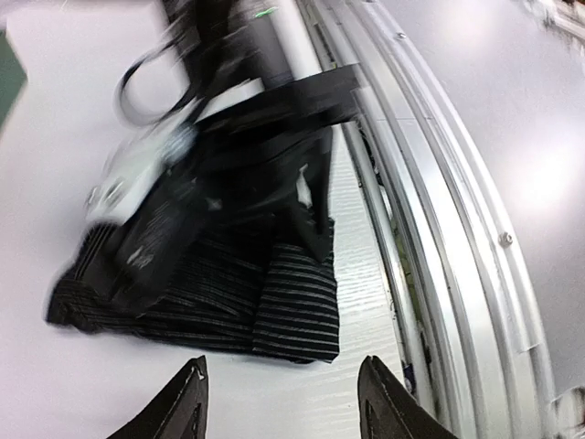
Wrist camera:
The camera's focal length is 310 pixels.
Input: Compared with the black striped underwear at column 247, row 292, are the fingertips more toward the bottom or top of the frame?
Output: bottom
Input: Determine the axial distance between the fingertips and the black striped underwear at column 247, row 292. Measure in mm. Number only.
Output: 82
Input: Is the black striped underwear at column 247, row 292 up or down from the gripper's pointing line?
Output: down
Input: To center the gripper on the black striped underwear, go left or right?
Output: left
